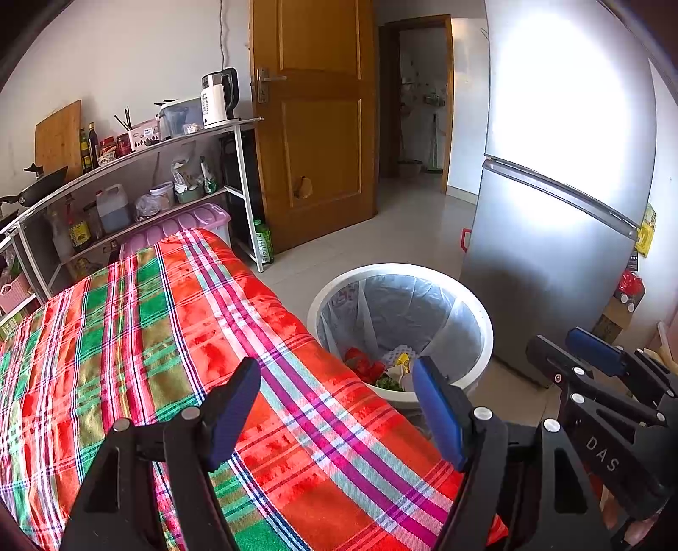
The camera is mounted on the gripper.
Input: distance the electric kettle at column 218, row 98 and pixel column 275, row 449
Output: roughly 1062 mm
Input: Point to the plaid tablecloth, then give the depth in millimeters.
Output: column 169, row 339, 233 mm
